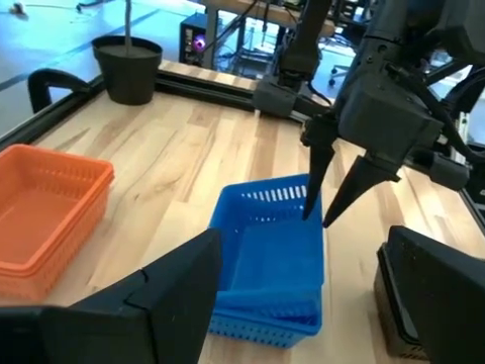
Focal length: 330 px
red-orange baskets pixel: (18, 214)
